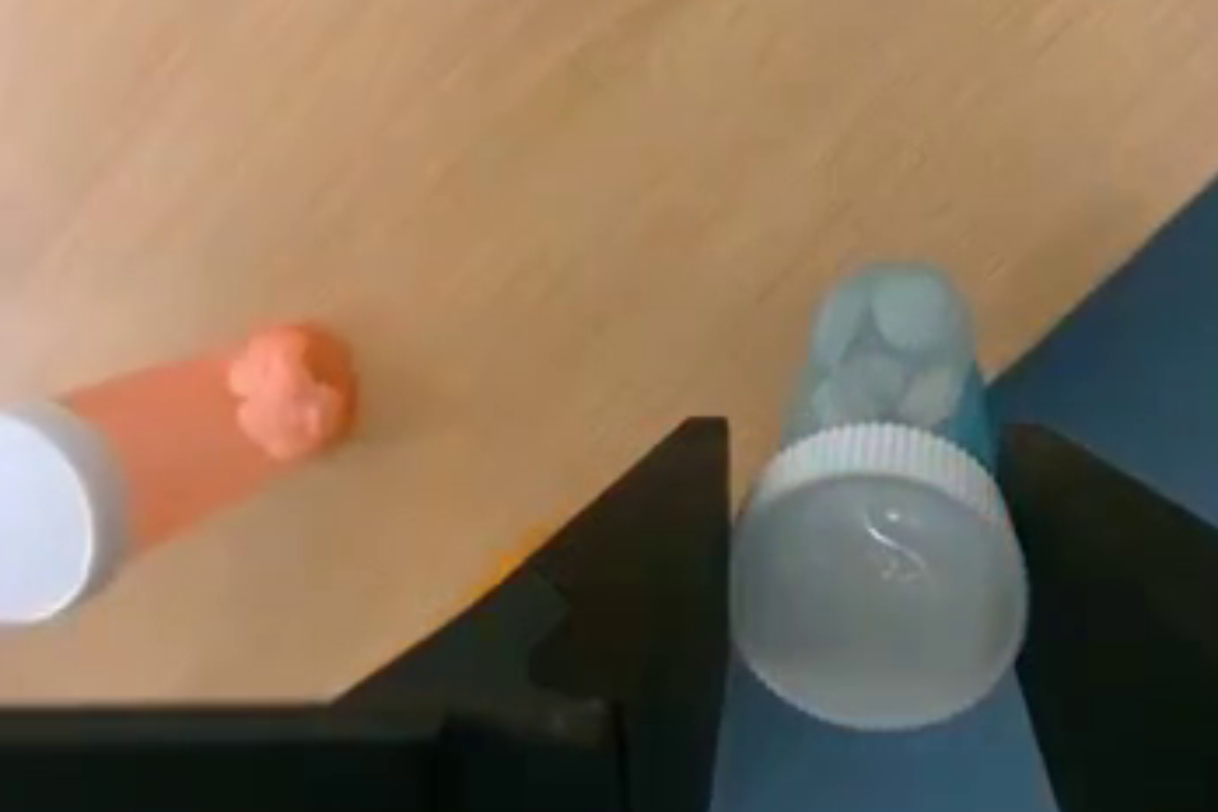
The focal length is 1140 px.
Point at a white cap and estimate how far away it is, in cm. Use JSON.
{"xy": [19, 530], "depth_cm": 13.8}
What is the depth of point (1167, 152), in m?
0.16
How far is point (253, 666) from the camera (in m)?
0.21
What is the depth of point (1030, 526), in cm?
9.2
